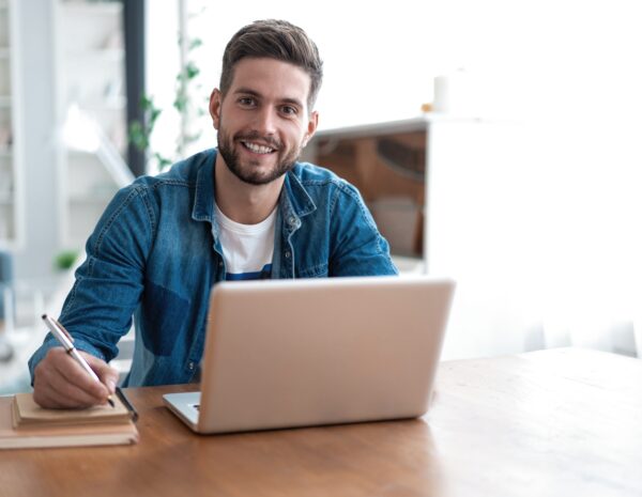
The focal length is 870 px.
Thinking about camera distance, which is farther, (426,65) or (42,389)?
(426,65)

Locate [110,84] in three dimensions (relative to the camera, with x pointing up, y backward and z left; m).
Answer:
(1.28, -6.84, 1.64)

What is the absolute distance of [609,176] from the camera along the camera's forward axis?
2.36 m

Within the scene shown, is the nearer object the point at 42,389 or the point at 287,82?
the point at 42,389

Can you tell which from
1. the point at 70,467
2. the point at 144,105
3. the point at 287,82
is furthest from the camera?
the point at 144,105

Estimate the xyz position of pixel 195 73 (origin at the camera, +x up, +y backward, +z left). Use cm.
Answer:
(79, -392, 56)

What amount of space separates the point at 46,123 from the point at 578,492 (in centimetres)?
664

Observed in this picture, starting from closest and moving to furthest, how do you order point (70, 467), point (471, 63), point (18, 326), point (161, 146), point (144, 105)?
point (70, 467), point (471, 63), point (144, 105), point (161, 146), point (18, 326)

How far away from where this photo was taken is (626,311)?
2.35 meters

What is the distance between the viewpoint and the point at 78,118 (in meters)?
4.68

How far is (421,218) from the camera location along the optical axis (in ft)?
10.4

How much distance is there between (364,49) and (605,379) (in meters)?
2.42

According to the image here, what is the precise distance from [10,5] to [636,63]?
5.67 m

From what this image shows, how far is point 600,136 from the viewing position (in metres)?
2.38

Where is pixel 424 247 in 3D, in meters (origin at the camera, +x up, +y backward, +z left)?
(0.00, -2.93, -0.35)

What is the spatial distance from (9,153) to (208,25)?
119 inches

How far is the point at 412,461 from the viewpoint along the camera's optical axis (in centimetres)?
102

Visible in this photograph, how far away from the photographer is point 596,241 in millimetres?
2430

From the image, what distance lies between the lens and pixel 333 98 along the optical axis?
3842mm

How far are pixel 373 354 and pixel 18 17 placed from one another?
6.49 metres

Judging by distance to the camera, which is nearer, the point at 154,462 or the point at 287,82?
the point at 154,462

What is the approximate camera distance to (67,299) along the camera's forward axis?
4.89ft

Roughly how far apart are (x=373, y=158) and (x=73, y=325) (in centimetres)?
218
